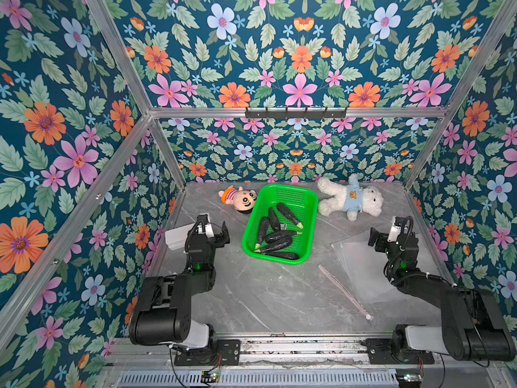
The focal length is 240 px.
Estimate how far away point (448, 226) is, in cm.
98.4
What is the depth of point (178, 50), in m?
0.787
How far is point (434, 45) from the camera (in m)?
0.779
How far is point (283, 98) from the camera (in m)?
0.919
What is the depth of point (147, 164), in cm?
98.6
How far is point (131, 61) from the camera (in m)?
0.815
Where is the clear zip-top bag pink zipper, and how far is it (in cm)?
(351, 296), 86.1 cm
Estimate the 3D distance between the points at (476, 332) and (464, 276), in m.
0.575
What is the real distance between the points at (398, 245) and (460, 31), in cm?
71.2
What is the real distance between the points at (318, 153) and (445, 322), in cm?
82.9
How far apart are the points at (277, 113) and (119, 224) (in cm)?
70.4
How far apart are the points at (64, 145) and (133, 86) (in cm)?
36.7
